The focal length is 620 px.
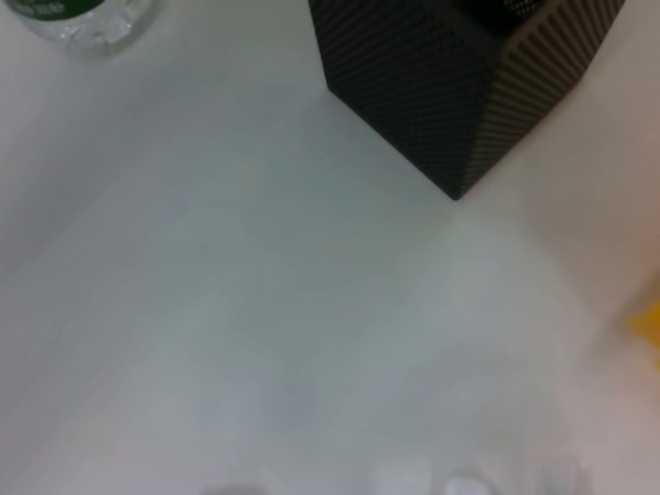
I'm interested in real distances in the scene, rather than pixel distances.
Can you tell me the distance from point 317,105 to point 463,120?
91 mm

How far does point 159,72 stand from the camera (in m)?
0.263

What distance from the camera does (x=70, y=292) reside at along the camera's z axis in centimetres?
24.4

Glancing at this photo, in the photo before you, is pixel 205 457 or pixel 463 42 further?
pixel 205 457

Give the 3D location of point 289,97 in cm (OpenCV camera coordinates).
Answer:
(-1.9, -6.2, 25.5)

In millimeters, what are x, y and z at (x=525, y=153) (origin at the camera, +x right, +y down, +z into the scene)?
(72, -36, 239)

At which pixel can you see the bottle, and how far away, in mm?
(76, 22), 242 mm

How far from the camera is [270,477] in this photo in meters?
0.221

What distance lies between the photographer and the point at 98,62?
0.267 m

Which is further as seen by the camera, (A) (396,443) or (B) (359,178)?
(B) (359,178)

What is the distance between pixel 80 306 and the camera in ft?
0.796

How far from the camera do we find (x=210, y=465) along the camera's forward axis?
8.80 inches

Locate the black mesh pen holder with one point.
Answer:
(464,83)

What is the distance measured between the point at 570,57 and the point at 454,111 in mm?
47

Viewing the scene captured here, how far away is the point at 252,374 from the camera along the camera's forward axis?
0.230 m

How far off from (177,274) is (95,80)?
3.67 inches

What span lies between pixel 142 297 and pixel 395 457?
111 millimetres

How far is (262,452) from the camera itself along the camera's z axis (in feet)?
0.731

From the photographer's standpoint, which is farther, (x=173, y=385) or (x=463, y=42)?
(x=173, y=385)
